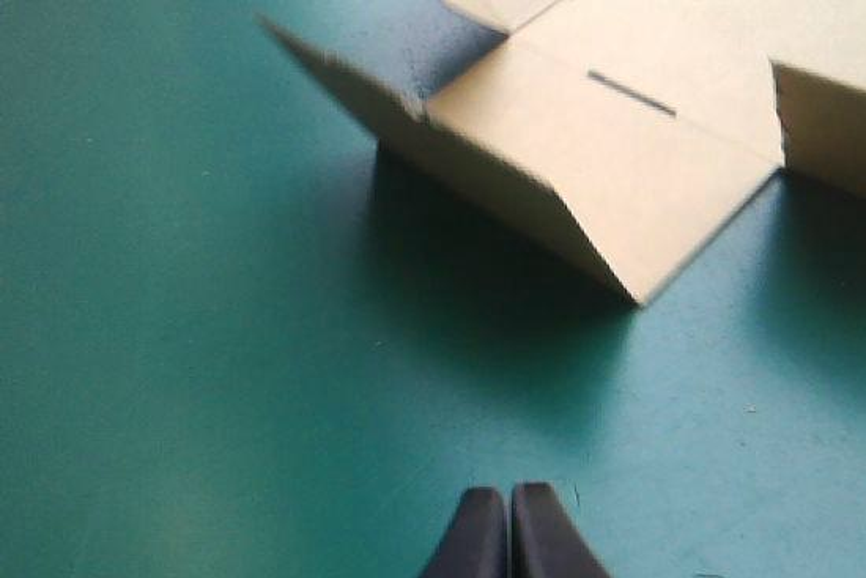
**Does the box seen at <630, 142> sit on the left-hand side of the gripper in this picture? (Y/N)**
N

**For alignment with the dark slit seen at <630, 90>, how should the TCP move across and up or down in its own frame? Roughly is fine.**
right 72 millimetres, up 48 millimetres

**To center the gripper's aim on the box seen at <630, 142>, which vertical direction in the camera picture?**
up

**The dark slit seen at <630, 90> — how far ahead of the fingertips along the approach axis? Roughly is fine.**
332 millimetres

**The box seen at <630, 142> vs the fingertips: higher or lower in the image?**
higher

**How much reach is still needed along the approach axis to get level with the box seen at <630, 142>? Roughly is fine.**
298 millimetres

